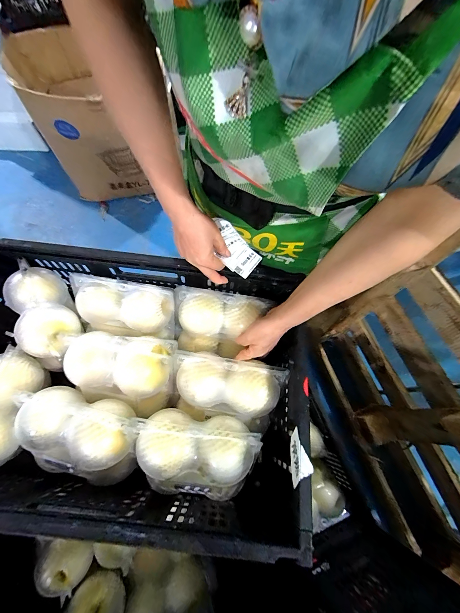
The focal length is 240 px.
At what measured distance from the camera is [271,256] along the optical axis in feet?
1.48

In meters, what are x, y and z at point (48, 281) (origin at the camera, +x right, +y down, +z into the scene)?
(-0.344, -0.047, 0.464)

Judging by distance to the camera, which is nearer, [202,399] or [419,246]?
[419,246]

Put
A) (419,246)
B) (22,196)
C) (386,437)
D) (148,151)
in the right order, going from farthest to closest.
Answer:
(22,196) → (386,437) → (148,151) → (419,246)

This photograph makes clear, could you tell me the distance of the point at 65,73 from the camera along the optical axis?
1280 mm

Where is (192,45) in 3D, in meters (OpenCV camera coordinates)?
(-0.026, -0.181, 0.170)

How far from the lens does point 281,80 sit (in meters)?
0.15

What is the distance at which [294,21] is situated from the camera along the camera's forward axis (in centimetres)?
13.2

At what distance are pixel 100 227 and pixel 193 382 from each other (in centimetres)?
133.2

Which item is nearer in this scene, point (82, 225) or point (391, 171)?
point (391, 171)

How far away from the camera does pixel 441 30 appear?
0.12m

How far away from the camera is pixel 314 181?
200 millimetres

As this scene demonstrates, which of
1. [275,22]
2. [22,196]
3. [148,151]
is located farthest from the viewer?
[22,196]

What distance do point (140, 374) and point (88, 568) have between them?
0.44 m

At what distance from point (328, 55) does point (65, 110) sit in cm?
135.9

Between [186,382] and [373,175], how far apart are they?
0.38 meters

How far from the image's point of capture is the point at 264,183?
8.85 inches

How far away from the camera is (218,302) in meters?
0.47

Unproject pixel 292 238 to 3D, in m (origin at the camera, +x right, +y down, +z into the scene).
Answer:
(0.095, -0.104, 0.372)

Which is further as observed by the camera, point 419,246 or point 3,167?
point 3,167

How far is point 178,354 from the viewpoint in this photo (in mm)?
432

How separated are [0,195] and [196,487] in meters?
1.97

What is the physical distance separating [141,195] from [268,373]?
5.169 feet
